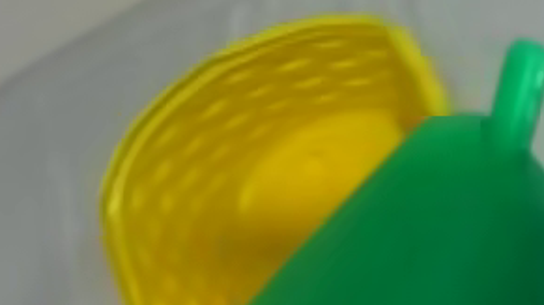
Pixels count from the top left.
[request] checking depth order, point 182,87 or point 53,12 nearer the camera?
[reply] Looks like point 182,87.
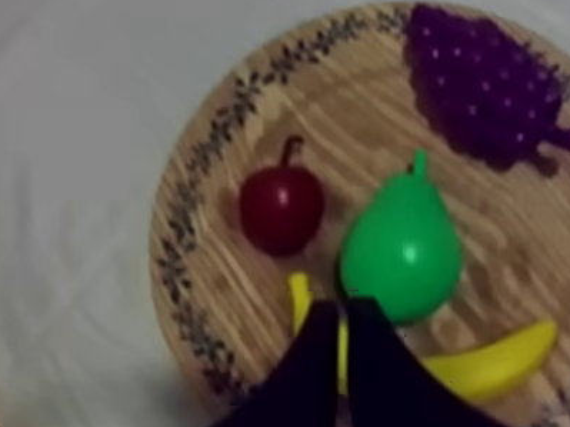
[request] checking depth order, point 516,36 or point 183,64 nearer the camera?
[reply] Looks like point 516,36.
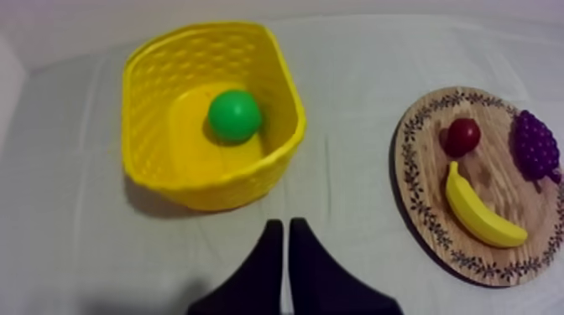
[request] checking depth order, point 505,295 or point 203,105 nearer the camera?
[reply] Looks like point 505,295.
